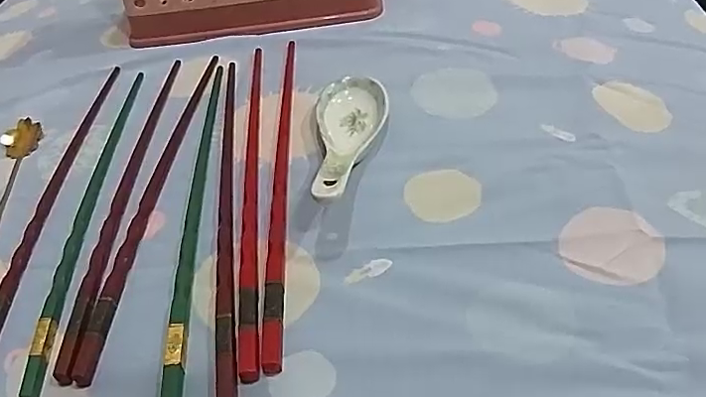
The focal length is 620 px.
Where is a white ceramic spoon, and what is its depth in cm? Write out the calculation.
Location: (346, 131)
Edge pixels: (316, 137), (376, 140)
Apparent size = √((376 − 316)² + (140 − 137)²) = 60 px
Real size ≈ 3.0 cm
Depth = focal length × real size / apparent size = 620 × 3.0 / 60 = 31.0 cm
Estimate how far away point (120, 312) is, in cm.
24.1
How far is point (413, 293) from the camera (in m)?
0.24
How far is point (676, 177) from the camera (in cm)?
28.2
